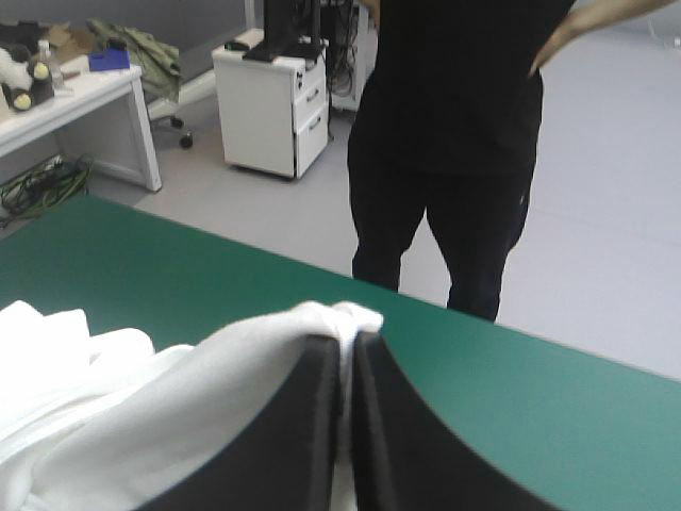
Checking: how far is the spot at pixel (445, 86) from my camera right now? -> 0.99 m
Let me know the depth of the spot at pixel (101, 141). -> 2.55 m
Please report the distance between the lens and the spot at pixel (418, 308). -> 0.84 m
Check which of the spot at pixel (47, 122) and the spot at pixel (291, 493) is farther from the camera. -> the spot at pixel (47, 122)
